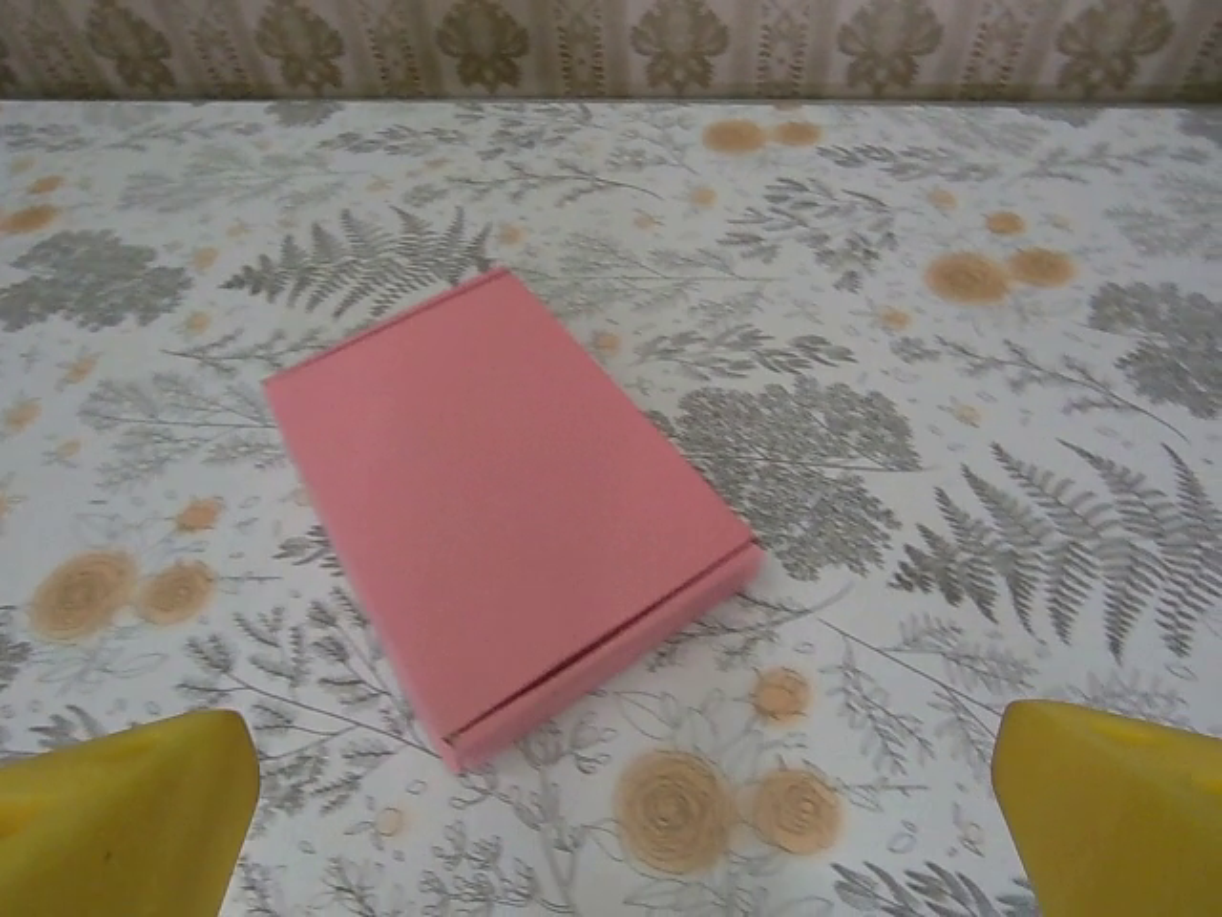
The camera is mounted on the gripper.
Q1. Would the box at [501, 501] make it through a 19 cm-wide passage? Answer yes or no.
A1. Yes.

